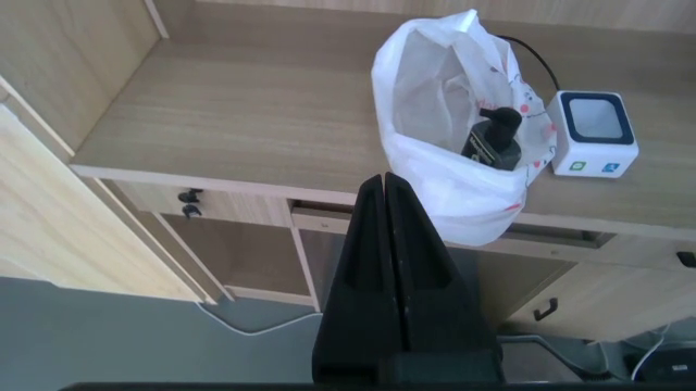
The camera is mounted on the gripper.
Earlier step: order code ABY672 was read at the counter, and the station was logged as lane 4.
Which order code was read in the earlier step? ABY672
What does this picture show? It shows a black gripper in front of a light wood counter that holds an open plastic bag and a small electronic device.
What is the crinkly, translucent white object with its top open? It is a plastic bag.
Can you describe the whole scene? A wood-look counter with drawers and open compartments below it stands on a grey floor. Towards the right of the counter are an open bag with a black-topped item inside and a boxy device with a cable behind it. A black two-fingered gripper reaches in from the bottom of the view.
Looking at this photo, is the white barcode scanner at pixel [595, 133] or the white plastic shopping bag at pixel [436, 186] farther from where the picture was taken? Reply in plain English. Looks like the white barcode scanner.
